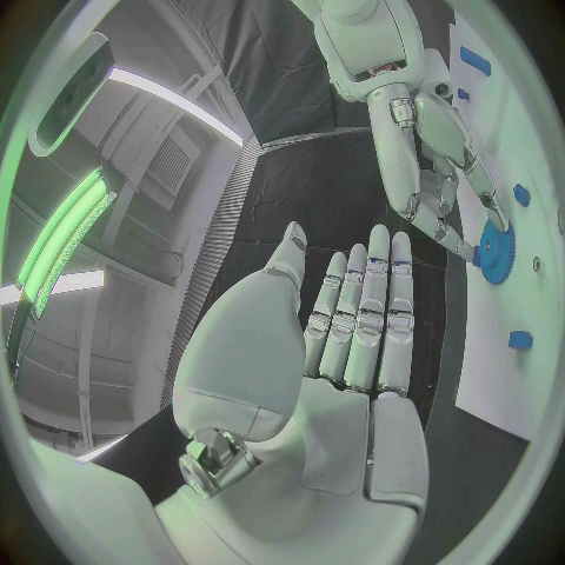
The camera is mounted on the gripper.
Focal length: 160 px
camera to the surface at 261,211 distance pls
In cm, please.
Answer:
113.3 cm
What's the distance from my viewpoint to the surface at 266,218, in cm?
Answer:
108.9 cm
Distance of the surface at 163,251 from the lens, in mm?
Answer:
1746 mm
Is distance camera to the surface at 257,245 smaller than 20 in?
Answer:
No
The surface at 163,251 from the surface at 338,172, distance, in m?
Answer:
2.158 m
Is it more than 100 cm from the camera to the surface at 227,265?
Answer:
Yes
